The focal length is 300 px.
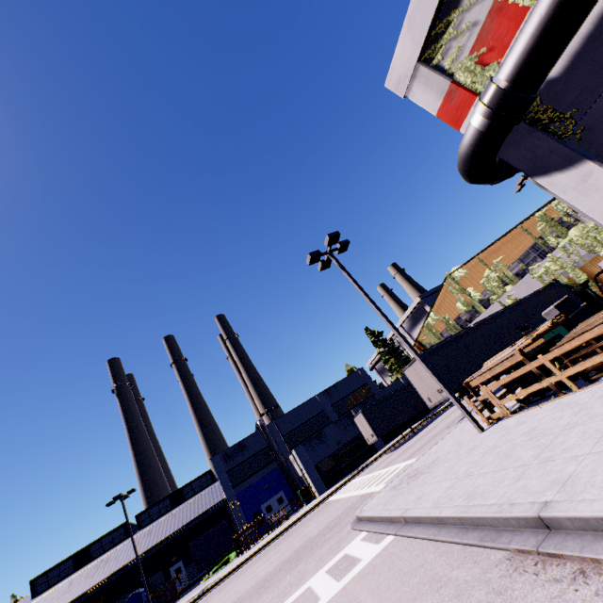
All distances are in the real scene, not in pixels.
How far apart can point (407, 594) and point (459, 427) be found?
10948 millimetres

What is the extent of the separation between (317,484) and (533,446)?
92.8 feet

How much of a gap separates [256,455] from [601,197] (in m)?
40.4

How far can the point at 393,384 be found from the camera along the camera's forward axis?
37938mm

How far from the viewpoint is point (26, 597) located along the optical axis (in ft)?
131

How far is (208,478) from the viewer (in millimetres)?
45156

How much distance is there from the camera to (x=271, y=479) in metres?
37.2

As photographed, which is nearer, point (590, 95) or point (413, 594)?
point (413, 594)

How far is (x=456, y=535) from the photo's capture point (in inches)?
232

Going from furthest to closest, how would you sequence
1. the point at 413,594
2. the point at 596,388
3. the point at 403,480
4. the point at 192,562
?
the point at 192,562
the point at 403,480
the point at 596,388
the point at 413,594

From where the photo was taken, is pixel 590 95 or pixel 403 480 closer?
pixel 590 95

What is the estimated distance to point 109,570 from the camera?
32.2m

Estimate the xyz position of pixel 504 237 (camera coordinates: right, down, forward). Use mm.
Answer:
(17604, -5514, 26141)

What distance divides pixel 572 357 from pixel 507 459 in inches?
140

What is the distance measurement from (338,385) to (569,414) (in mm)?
39498

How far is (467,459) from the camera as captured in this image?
9070 mm

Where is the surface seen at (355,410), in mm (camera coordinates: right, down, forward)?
(6328, 12712, 35219)

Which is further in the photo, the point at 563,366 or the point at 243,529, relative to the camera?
the point at 243,529

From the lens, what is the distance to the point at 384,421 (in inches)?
1082

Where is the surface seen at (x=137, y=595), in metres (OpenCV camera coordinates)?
(-16.95, 30.35, 31.08)

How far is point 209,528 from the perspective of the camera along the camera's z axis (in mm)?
39344

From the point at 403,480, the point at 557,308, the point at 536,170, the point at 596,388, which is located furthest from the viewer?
the point at 557,308

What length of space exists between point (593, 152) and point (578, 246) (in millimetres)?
19763
